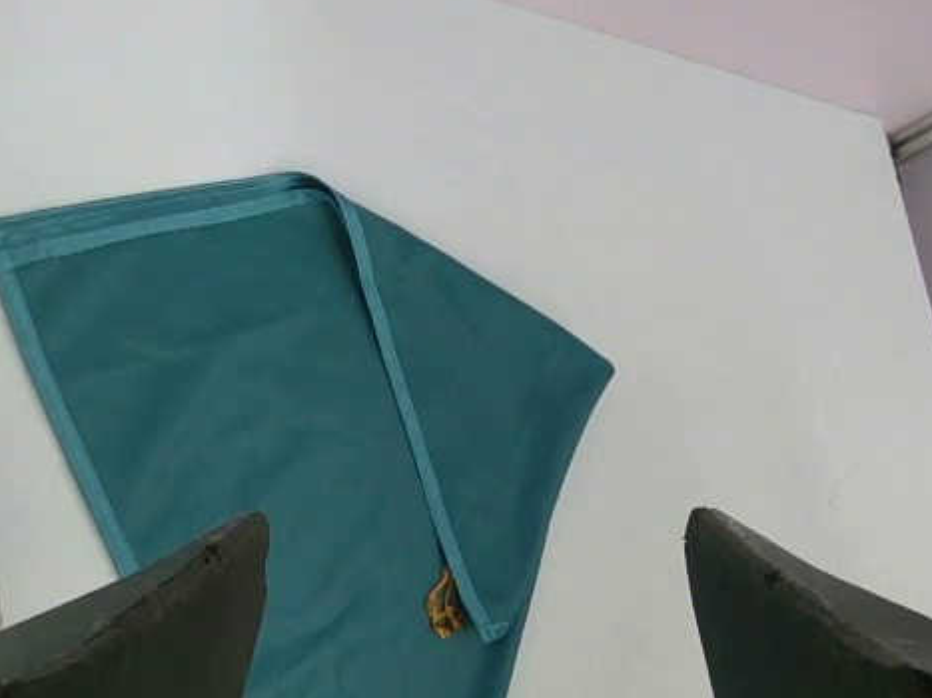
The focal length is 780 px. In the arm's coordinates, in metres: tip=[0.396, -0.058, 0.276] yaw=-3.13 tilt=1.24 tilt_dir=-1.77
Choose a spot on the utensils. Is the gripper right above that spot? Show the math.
Utensils: at (444, 609)
Where the gripper would land: (190, 616)
Gap right in the picture ~ 0.137 m
Gap up in the picture ~ 0.009 m
Picture right, in the arm's axes = (cos(yaw), sin(yaw)) = (cos(-3.13), sin(-3.13)) = (-1.000, -0.012)
Picture up, in the arm's axes = (-sin(yaw), cos(yaw)) = (0.012, -1.000)
Move = gap right * picture right + gap up * picture up = 0.137 * (-1.000, -0.012) + 0.009 * (0.012, -1.000) = (-0.137, -0.011) m
Target = tip + move = (0.396, -0.058) + (-0.137, -0.011) = (0.259, -0.069) m
Distance to move = sqrt((-0.137)**2 + (-0.011)**2) = 0.137 m
Lined up (within 0.02 m)? 0.137 >= 0.02, so no
